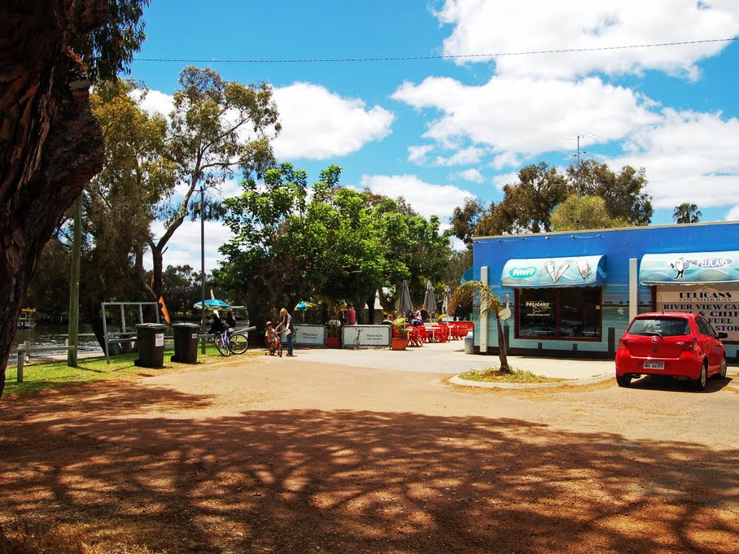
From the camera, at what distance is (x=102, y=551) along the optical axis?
3.74 meters

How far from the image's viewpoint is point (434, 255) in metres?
41.1

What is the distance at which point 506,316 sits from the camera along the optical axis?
14980mm

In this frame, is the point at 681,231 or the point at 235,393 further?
the point at 681,231

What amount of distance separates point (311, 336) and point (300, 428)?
16655 millimetres

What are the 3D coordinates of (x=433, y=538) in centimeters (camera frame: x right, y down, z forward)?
(40, 165, 405)

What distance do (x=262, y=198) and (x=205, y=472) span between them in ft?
67.8

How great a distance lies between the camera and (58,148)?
382 centimetres

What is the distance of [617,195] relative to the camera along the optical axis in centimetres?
5209

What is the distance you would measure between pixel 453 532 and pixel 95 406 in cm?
794

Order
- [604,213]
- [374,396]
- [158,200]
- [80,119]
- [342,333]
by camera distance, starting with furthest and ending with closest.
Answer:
[604,213] > [158,200] > [342,333] > [374,396] > [80,119]

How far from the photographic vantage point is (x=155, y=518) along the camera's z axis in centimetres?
439

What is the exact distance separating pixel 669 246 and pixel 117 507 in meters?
17.6

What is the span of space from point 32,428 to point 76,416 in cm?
112

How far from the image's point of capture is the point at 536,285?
19.8 m

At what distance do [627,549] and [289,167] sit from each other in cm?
2507

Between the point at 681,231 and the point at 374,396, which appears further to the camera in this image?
the point at 681,231

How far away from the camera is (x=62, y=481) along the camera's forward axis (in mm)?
5364

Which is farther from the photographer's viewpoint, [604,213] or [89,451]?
[604,213]

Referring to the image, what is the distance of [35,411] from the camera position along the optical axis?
972cm

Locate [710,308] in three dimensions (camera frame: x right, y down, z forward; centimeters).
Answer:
(958, 89, 1806)

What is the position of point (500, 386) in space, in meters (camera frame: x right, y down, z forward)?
(2.65, 2.20, 12.97)

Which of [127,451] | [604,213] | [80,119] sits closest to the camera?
[80,119]
